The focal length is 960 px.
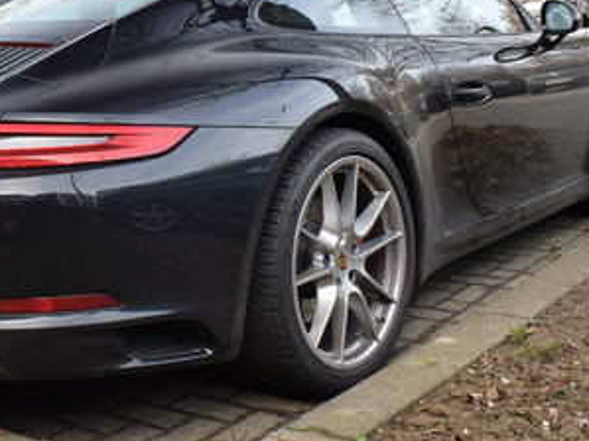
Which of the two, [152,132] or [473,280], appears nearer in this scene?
[152,132]

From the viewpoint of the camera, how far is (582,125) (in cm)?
447

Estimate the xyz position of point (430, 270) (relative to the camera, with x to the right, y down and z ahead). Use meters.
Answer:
(0.45, 0.16, 3.32)

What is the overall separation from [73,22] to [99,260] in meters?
0.88

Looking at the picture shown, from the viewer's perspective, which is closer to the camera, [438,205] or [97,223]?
[97,223]

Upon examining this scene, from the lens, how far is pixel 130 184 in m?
2.31

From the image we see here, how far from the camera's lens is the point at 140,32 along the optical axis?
2.64 m

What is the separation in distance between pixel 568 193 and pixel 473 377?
1.72 m

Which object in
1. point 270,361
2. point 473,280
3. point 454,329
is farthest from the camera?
point 473,280

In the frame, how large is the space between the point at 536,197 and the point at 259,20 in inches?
65.3

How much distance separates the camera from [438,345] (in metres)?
3.14

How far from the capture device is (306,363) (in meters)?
2.71

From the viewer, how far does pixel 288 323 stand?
104 inches

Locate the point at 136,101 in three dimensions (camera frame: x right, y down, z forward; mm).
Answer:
(-399, -302, 2407)

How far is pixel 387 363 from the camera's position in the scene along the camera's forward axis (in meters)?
3.11

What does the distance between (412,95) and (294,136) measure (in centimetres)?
71

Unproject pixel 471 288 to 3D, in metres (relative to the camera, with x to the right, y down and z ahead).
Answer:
(0.68, 0.26, 3.91)

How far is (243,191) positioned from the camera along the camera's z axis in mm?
2503

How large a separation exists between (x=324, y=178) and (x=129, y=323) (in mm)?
752

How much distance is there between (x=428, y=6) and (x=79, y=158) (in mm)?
1855

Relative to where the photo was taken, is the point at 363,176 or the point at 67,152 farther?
the point at 363,176

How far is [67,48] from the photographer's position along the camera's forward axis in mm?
2540

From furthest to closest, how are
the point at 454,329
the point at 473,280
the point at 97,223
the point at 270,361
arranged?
the point at 473,280 → the point at 454,329 → the point at 270,361 → the point at 97,223
